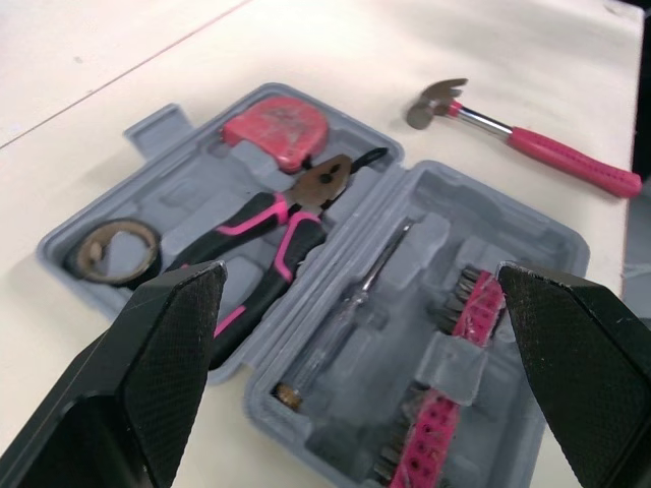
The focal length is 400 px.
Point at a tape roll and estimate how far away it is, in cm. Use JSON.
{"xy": [115, 248], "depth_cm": 21.2}
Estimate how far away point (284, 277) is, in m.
0.213
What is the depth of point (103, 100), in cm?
29.5
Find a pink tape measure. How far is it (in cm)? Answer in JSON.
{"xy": [276, 122], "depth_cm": 27.4}
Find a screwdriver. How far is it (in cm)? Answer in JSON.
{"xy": [351, 304], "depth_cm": 21.3}
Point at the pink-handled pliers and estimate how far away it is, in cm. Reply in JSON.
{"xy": [272, 225], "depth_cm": 23.4}
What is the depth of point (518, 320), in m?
0.096
